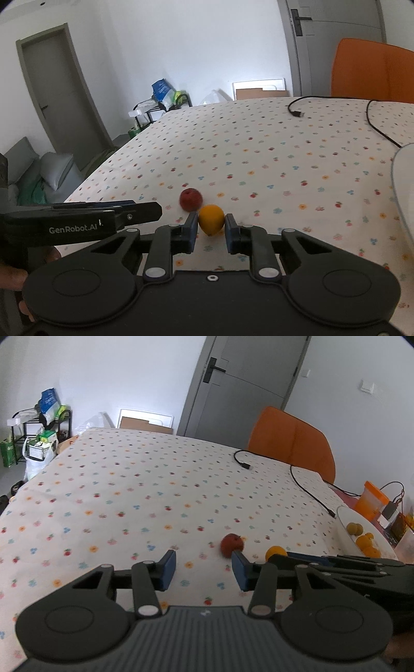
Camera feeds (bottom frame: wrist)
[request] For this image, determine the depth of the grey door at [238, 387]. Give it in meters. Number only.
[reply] 1.380
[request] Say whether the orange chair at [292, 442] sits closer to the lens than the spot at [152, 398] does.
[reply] Yes
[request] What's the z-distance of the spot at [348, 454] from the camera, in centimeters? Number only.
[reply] 91.4
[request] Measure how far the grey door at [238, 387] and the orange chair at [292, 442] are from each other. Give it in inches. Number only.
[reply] 38.9
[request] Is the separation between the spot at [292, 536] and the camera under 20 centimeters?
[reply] No
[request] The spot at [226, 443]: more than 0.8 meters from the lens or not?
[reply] Yes
